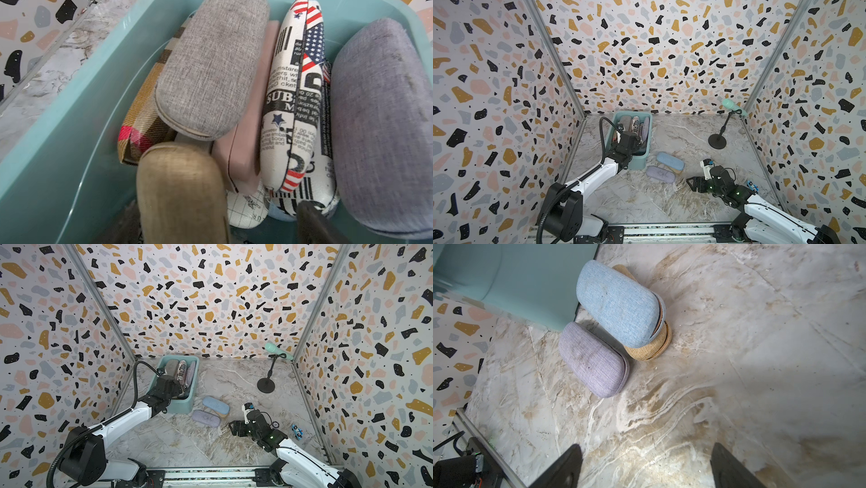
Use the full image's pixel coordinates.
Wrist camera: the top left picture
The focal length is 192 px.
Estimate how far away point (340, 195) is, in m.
0.132
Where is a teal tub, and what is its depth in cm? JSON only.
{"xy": [64, 163], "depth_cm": 10.9}
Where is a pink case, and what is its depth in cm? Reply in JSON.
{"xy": [244, 138], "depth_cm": 13.7}
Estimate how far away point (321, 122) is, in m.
0.162
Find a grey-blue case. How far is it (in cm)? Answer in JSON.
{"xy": [391, 126], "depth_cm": 11.1}
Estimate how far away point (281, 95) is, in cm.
13.3
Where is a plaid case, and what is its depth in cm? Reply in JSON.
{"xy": [141, 115], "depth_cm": 13.8}
